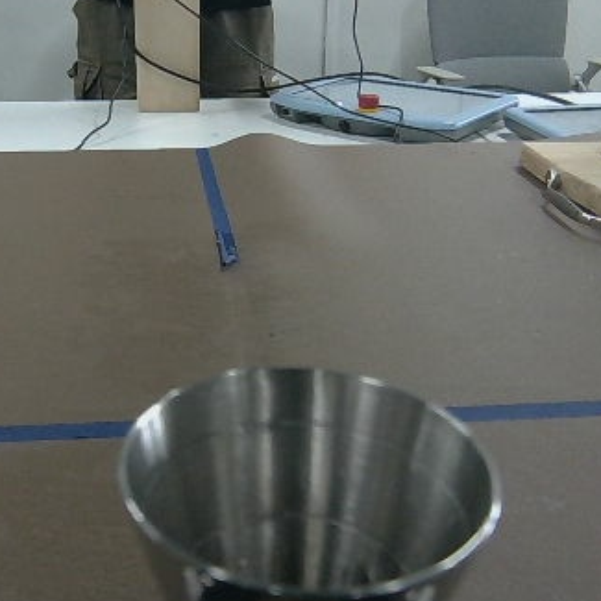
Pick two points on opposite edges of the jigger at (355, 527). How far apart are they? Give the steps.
Physical span ≈ 4.8 cm
Endpoints: (137, 527), (496, 527)
Apparent span = 496 - 137 = 359 px
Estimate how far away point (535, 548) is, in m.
0.265
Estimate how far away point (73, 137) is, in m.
1.149
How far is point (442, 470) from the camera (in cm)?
12.5
